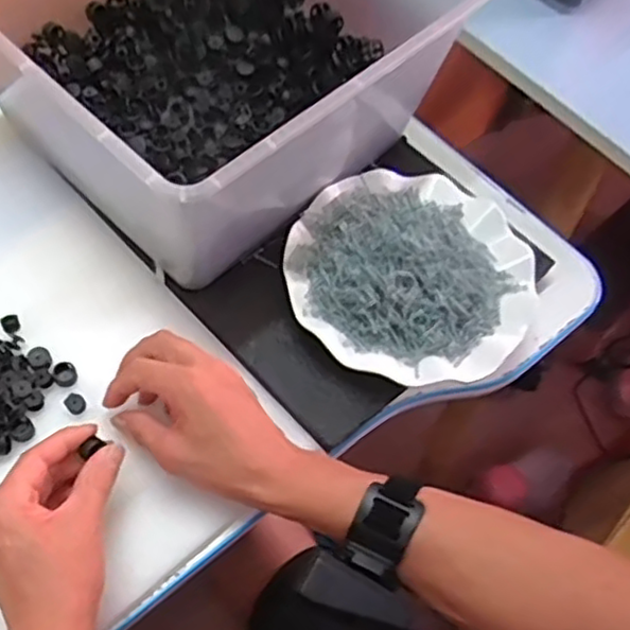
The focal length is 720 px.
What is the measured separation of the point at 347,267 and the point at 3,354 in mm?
256

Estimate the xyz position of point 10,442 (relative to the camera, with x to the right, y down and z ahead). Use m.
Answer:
(-0.209, 0.088, 0.468)

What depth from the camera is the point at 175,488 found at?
474 mm

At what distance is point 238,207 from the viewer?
580 mm

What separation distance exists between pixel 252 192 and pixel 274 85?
0.135 m

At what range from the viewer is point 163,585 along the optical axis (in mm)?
451

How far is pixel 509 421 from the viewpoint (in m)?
1.276

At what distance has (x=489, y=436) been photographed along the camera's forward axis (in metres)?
1.268

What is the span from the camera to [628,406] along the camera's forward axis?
1363 millimetres

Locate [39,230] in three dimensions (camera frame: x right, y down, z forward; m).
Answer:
(-0.219, -0.063, 0.568)

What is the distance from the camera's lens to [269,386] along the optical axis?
0.528 m

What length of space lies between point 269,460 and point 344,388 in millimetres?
101

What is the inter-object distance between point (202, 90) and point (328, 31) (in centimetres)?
11.7

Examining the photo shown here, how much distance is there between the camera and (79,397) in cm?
49.5

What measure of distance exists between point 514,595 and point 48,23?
0.563 meters

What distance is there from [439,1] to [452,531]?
397 millimetres

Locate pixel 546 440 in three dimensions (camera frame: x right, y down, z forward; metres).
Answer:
(0.400, 0.230, 1.297)

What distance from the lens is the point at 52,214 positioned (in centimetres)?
57.8
